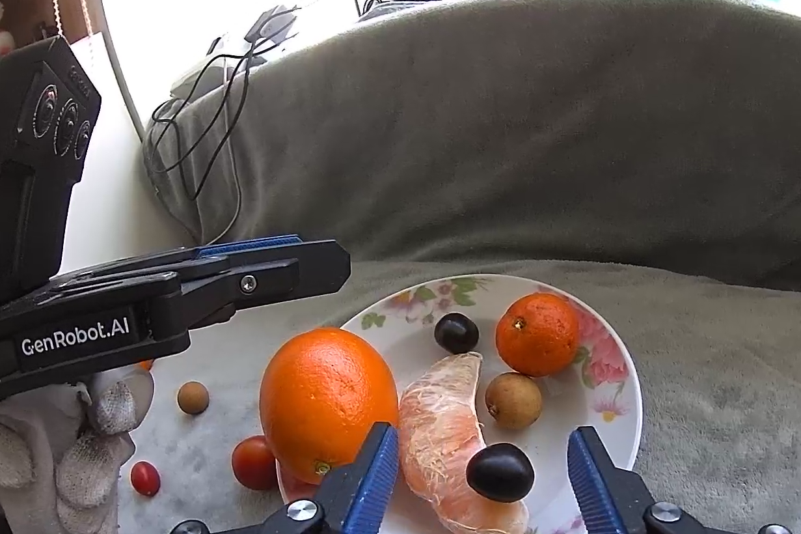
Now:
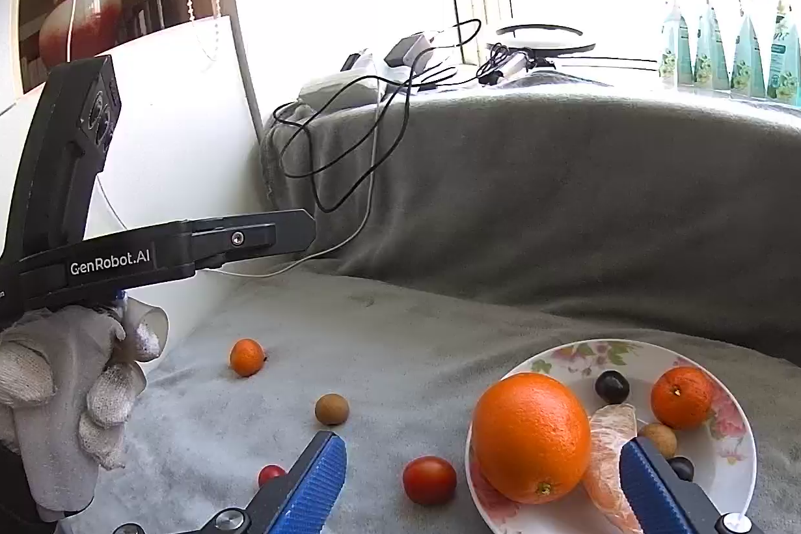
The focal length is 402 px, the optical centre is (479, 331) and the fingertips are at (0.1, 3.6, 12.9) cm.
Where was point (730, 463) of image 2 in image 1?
[606, 420]
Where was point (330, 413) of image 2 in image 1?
[191, 402]
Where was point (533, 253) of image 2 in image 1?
[388, 198]
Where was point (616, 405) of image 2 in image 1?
[458, 355]
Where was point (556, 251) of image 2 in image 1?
[409, 190]
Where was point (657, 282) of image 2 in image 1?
[525, 203]
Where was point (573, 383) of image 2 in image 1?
[411, 335]
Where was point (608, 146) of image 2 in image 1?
[433, 59]
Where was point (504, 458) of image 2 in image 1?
[276, 432]
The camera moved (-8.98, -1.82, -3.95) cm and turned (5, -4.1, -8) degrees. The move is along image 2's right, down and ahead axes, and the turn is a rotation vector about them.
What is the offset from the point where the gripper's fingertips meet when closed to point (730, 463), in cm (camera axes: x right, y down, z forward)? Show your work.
Same point in image 1: (606, 420)
Lens distortion: too large to triangulate
Depth by eye ≈ 19.6 cm
Right of the camera ≈ 15.0 cm
Down from the camera ≈ 7.9 cm
From the fingertips = (right, down, depth) - fingertips = (15.0, 7.9, 19.6) - (0.1, 3.6, 12.9) = (14.9, 4.3, 6.7) cm
Between the fingers? no
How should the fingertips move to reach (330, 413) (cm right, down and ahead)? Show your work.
Same point in image 1: (191, 402)
Lens distortion: too large to triangulate
Depth by eye ≈ 28.4 cm
Right of the camera ≈ -11.3 cm
Down from the camera ≈ 6.2 cm
From the fingertips = (right, down, depth) - fingertips = (-11.3, 6.2, 28.4) - (0.1, 3.6, 12.9) = (-11.4, 2.6, 15.5) cm
Between the fingers? no
